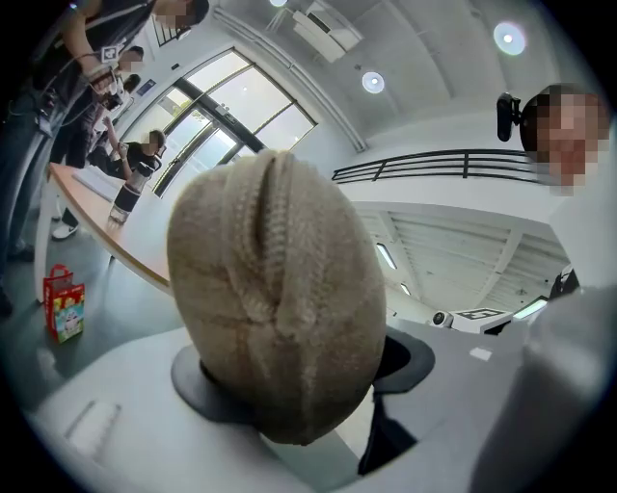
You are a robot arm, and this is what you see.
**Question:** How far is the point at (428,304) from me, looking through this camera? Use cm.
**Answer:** About 423.5 centimetres

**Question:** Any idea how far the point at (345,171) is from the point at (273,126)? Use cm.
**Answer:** About 224.4 centimetres

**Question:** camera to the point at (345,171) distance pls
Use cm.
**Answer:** About 357.6 centimetres

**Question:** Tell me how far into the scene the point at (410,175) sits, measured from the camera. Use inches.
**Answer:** About 72.6 inches

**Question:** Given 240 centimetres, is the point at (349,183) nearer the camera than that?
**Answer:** Nope

